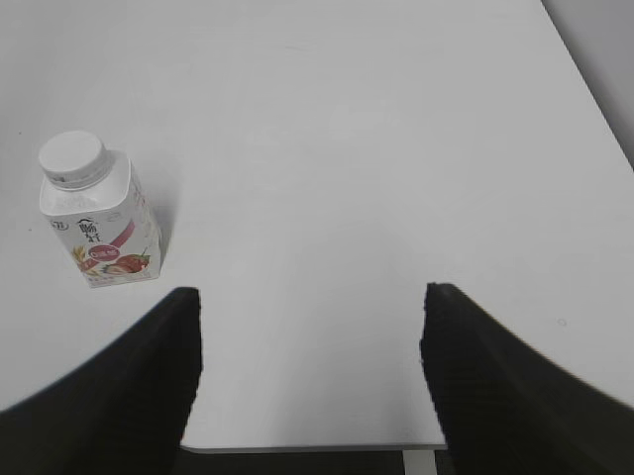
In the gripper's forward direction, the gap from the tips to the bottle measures eight inches.
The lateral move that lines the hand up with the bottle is five inches left.
